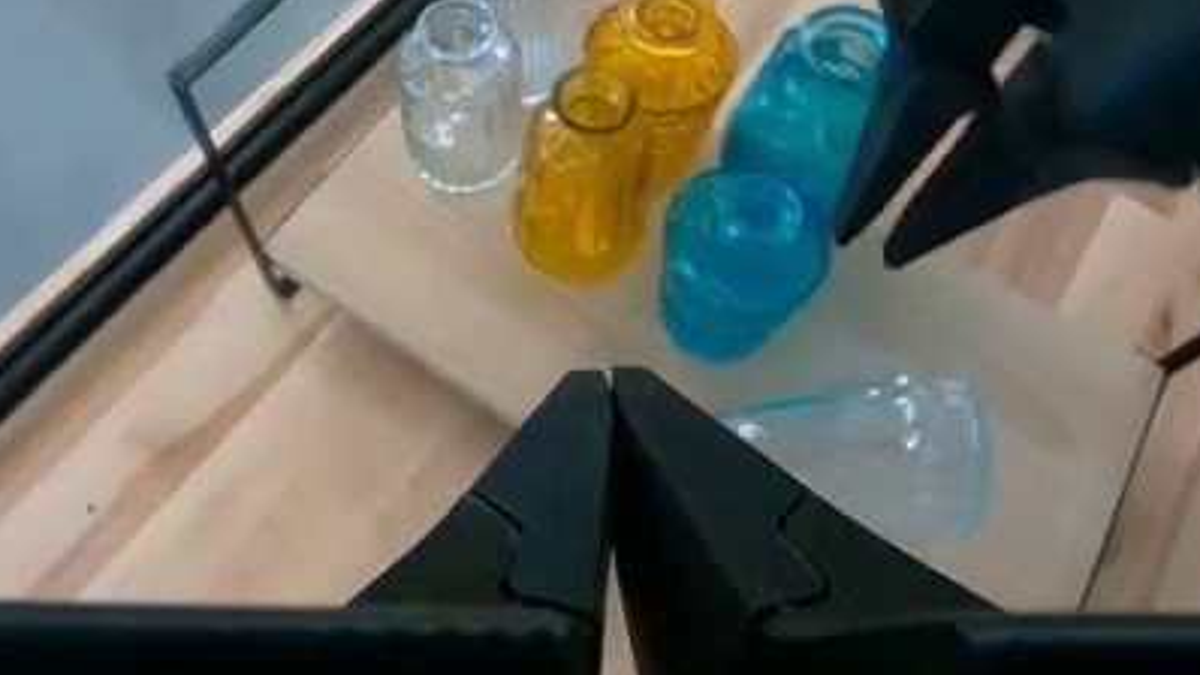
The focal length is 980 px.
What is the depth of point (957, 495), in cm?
43.7
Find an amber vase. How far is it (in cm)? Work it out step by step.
Pixel: (586, 158)
Edges: (523, 164), (648, 187)
Span in the image = sqrt((648 - 523)**2 + (187 - 164)**2) = 127 px
Physical span ~ 5.6 cm
Depth = focal length * physical span / span in the image = 980 * 5.6 / 127 = 43.2 cm
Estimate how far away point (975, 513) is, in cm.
43.3
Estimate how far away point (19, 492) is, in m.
0.47
